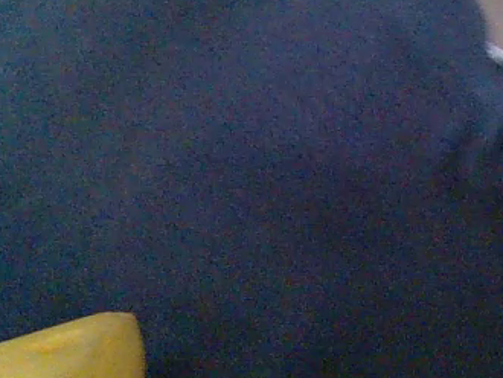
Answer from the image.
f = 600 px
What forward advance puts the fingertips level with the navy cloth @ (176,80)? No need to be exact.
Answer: 4 cm.
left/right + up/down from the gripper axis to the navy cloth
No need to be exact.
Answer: Left by 3 cm; up by 3 cm.
